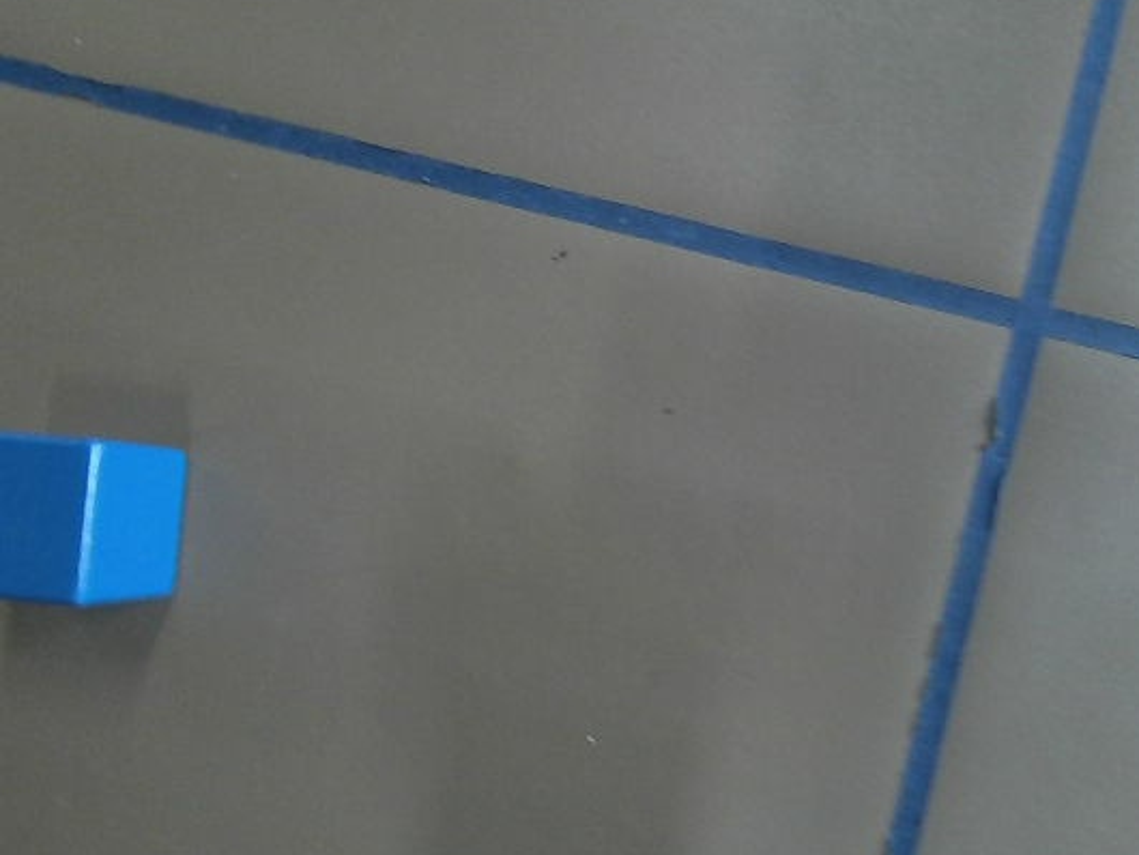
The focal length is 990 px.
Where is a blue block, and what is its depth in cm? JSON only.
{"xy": [89, 505], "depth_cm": 29.8}
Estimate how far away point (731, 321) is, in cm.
33.5
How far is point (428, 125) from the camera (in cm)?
34.4
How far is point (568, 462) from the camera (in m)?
0.337
